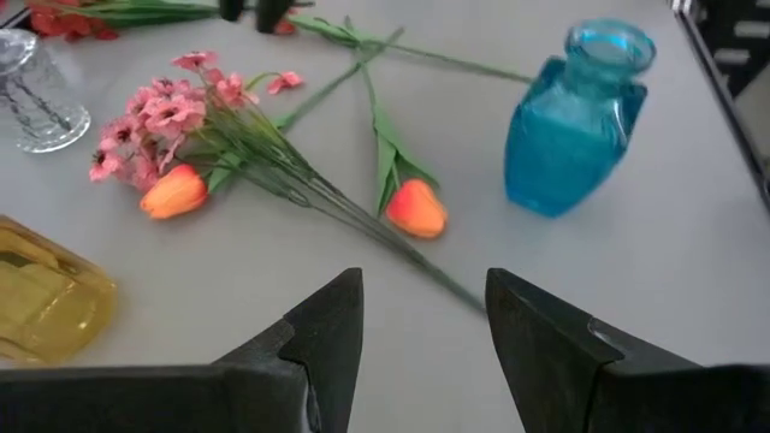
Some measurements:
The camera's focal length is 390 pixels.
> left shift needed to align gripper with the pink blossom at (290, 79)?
yes
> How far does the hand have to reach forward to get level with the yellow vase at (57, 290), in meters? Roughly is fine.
0.09 meters
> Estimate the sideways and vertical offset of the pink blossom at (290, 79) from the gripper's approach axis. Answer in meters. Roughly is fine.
left by 0.11 meters, then up by 0.06 meters
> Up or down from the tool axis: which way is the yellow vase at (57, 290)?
down
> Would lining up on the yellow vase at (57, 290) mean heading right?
no
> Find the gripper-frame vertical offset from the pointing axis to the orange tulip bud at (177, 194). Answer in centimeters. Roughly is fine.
down by 2 centimeters
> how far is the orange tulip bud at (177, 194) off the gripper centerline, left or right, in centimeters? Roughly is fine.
left by 16 centimeters
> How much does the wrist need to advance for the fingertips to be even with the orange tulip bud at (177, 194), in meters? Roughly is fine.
0.17 meters
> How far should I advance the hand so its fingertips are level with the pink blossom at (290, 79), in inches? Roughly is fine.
12 inches
